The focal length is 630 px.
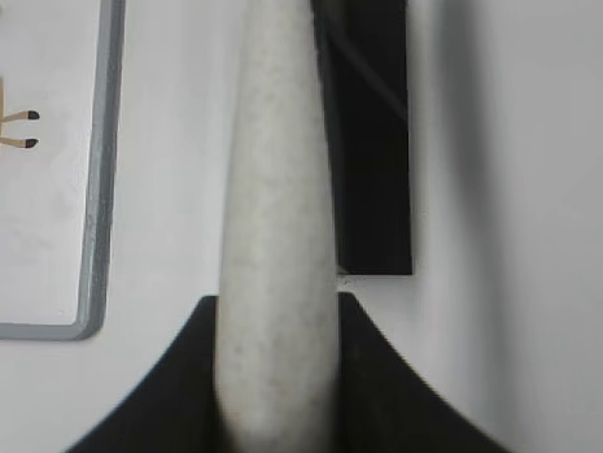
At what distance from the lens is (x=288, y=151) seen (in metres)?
0.104

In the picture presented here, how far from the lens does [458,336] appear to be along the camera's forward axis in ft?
1.007

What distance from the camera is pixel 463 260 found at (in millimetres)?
312

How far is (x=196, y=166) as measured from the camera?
1.106 feet

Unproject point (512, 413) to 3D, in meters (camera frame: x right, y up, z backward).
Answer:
(0.097, -0.086, -0.299)

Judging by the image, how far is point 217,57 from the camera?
0.345m

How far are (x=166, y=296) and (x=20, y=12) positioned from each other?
184 mm

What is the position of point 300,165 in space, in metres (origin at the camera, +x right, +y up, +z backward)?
(0.000, 0.010, -0.103)

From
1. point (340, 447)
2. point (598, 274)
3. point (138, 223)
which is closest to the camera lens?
point (340, 447)

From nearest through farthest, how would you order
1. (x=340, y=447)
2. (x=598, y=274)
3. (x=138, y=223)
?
(x=340, y=447)
(x=598, y=274)
(x=138, y=223)

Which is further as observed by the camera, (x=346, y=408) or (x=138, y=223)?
(x=138, y=223)

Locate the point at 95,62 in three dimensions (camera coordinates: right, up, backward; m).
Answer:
(-0.114, 0.090, -0.347)

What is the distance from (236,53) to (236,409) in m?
0.281

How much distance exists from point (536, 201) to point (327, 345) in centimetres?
24.3

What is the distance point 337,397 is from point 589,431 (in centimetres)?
24.2

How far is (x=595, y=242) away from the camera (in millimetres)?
305

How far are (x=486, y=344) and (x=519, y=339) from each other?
15 millimetres

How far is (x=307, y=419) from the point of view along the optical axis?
0.091 meters

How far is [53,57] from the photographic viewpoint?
351 millimetres

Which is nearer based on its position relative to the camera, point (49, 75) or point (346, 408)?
point (346, 408)

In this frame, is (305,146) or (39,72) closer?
(305,146)

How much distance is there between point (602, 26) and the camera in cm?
32.0

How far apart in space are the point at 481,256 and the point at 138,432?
25.9 cm
